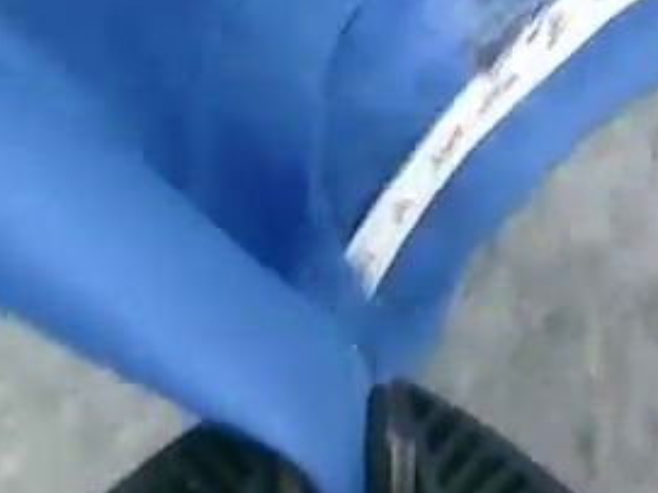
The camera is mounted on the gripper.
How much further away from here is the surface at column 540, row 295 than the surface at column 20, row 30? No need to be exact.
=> About 4 cm.
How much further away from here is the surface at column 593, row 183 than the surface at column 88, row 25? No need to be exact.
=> About 4 cm.
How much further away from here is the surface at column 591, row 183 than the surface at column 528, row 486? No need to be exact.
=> About 11 cm.
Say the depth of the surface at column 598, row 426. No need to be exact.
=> About 23 cm.
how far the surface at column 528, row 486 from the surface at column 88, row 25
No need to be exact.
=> About 11 cm.
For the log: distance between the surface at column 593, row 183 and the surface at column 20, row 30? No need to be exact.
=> About 11 cm.
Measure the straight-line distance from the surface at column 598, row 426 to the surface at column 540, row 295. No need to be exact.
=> About 3 cm.
